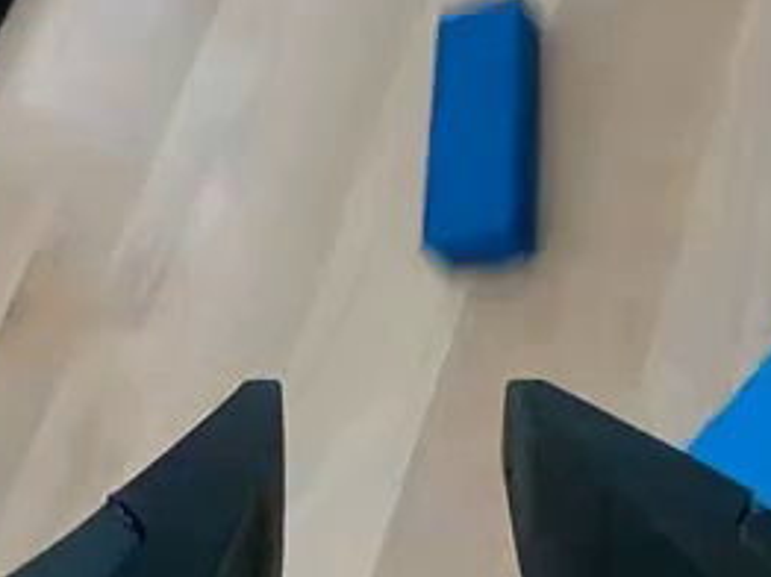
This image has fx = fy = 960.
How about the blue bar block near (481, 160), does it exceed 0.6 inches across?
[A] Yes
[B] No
[A]
